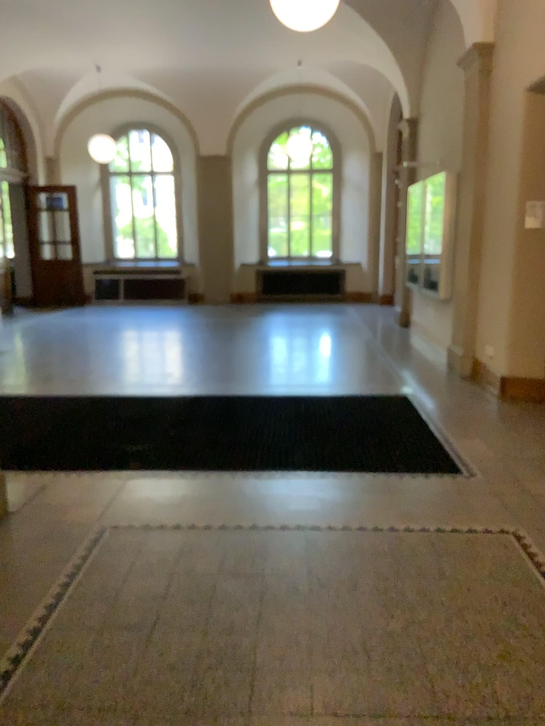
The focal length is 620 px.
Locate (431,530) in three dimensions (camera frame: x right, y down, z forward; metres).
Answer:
(0.81, 0.88, 3.10)

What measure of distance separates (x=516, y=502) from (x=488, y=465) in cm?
55

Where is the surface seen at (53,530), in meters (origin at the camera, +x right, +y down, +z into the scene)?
(-1.11, 0.89, 3.14)

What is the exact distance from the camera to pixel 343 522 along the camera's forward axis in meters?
3.20

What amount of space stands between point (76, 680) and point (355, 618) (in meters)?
1.04

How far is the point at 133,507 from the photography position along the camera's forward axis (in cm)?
340

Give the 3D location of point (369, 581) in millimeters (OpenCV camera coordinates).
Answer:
(420, 975, 2654)

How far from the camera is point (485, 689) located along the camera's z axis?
6.64 feet

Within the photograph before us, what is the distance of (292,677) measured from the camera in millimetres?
2088

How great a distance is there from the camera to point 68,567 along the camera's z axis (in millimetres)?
2789

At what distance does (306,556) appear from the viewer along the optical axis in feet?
9.41

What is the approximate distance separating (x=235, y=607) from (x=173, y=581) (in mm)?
339

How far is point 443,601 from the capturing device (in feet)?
8.21

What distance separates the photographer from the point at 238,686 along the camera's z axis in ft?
6.72

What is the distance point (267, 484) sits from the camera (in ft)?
12.1
